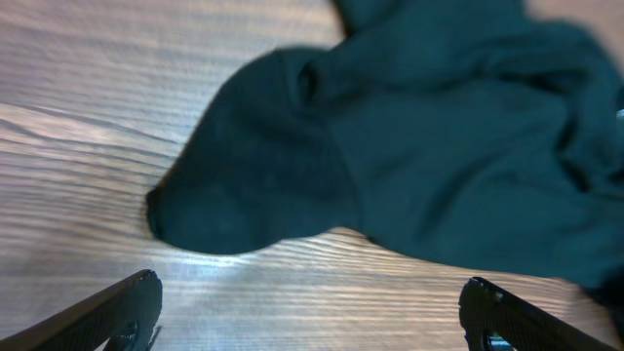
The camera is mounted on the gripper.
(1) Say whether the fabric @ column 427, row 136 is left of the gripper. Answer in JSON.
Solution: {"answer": false}
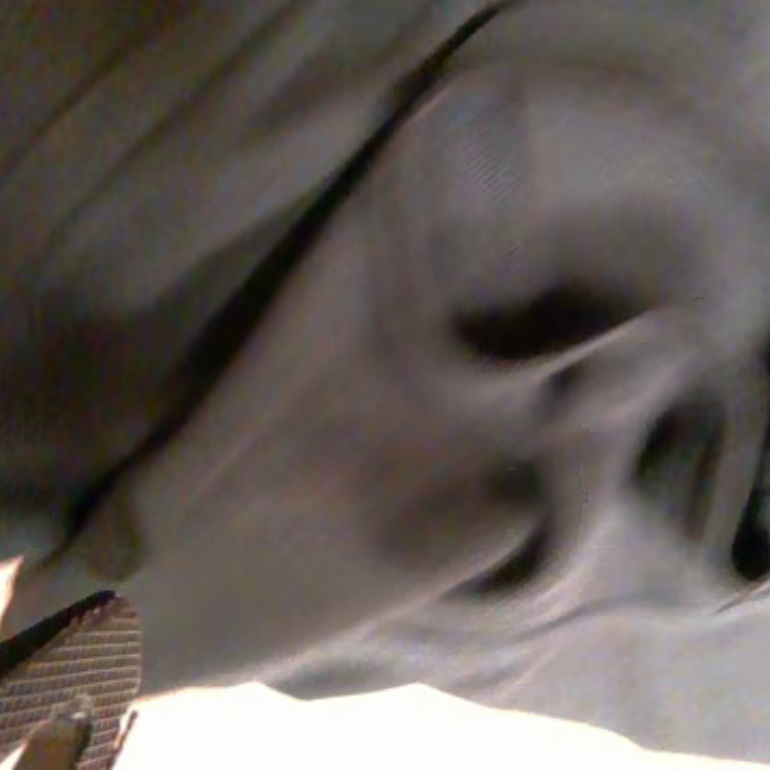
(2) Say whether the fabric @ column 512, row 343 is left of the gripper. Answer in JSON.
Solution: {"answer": false}
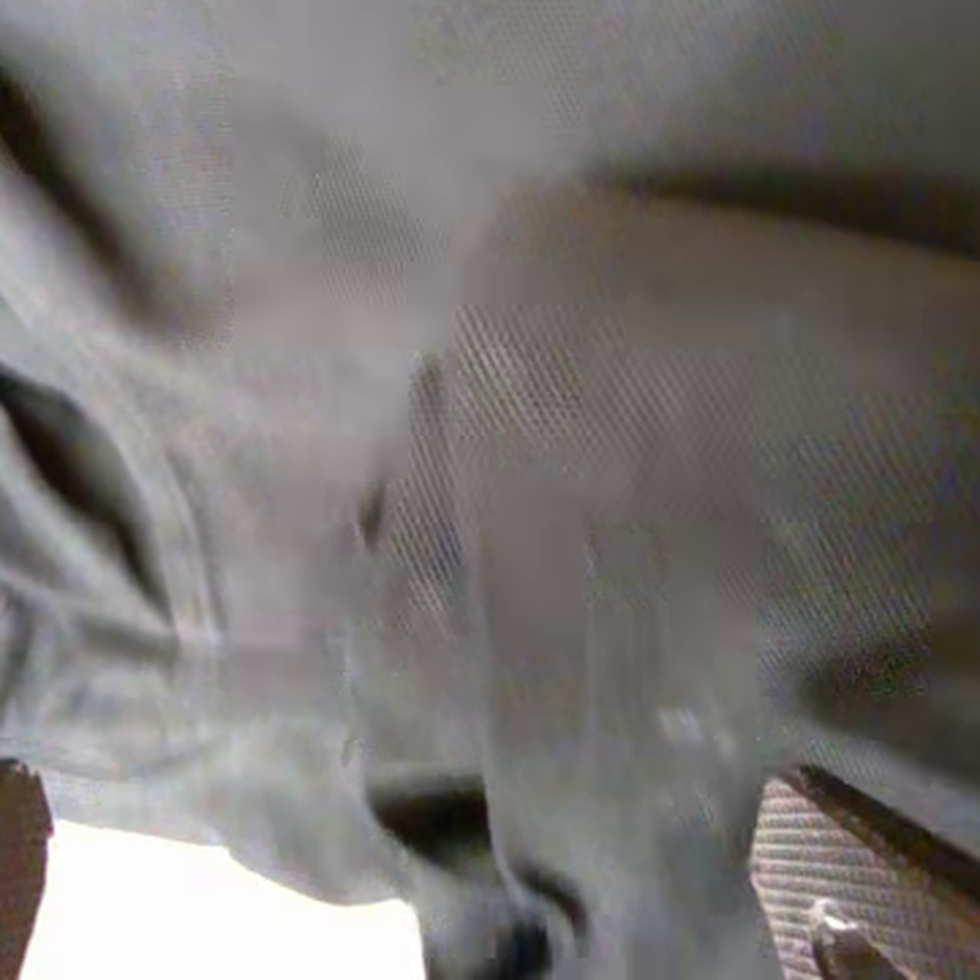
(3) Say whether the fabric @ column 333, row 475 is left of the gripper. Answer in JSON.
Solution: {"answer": true}
